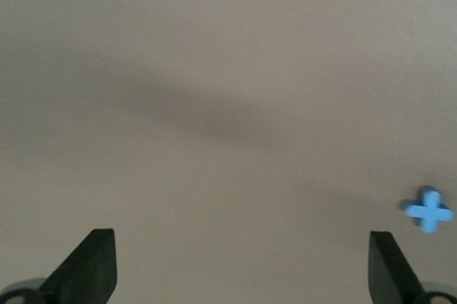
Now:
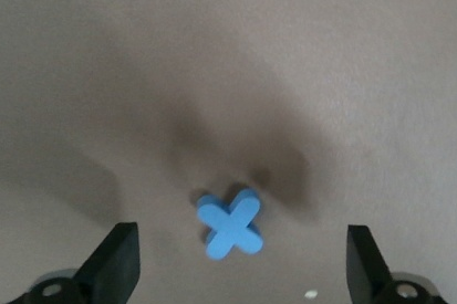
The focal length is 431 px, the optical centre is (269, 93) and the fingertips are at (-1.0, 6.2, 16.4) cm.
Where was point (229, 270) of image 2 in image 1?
[441, 234]
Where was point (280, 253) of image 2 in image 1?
out of view
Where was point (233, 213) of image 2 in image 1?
[426, 204]
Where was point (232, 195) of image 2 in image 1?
[420, 194]
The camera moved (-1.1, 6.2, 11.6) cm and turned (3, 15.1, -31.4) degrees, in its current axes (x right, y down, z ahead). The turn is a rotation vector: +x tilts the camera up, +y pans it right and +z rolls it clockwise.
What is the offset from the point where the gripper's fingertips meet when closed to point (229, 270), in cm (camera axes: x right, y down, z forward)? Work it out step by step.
Match in image 1: (441, 234)
Lens distortion: small, but the shift is too small to rely on once the turn is undone
Depth by eye ≈ 17.7 cm
Right of the camera = (x - centre x) * depth / focal length = (229 - 269) * 17.7 / 431 = -1.6 cm
Down from the camera = (y - centre y) * depth / focal length = (270 - 93) * 17.7 / 431 = 7.3 cm
From the fingertips = (right, down, depth) - fingertips = (-1.6, 7.3, 17.7) - (-1.0, 6.2, 16.4) = (-0.6, 1.1, 1.3) cm
If I closed now, would that point be between the fingertips? maybe
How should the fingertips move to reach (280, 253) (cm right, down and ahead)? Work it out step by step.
Match in image 1: out of view, so can't triangulate
Depth by eye ≈ 17.8 cm
Right of the camera = (x - centre x) * depth / focal length = (280 - 269) * 17.8 / 431 = 0.5 cm
Down from the camera = (y - centre y) * depth / focal length = (253 - 93) * 17.8 / 431 = 6.6 cm
From the fingertips = (right, down, depth) - fingertips = (0.5, 6.6, 17.8) - (-1.0, 6.2, 16.4) = (1.5, 0.4, 1.4) cm
If I closed now, would that point be between the fingertips? maybe
